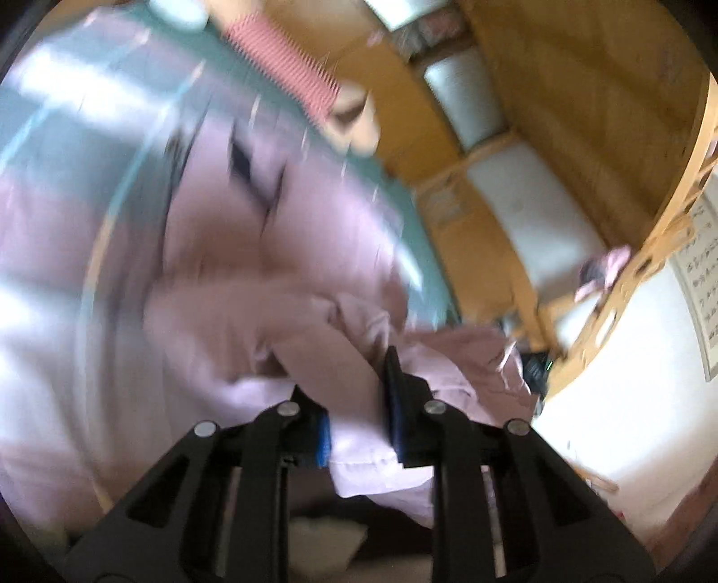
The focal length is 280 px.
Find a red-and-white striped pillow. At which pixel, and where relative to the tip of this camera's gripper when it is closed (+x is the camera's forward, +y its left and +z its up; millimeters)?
(287, 63), offset (626, 268, 868)

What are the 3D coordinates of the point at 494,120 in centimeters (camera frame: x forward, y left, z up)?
(152.9, -95.4, 117.1)

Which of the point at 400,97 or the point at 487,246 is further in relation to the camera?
the point at 487,246

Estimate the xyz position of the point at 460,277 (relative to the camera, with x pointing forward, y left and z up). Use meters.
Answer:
(1.557, -0.593, 0.052)

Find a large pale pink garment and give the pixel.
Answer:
[269,269]

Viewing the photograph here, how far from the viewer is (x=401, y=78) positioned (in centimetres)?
117.1

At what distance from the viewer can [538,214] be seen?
136.5 centimetres

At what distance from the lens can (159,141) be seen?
1.050 ft

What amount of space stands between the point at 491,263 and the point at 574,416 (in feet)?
3.503

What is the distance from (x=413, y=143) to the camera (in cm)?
160.3

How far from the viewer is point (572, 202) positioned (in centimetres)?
122.3

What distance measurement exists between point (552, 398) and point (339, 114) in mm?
1828

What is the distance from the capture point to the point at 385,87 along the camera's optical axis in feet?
3.981

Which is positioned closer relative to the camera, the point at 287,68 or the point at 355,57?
the point at 287,68

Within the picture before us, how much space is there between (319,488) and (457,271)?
4.833 feet

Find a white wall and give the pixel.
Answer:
(628, 404)

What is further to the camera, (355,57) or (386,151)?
(386,151)

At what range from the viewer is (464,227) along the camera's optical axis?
1626 millimetres

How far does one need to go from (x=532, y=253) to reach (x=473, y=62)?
3.910 ft

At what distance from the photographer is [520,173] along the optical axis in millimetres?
1492
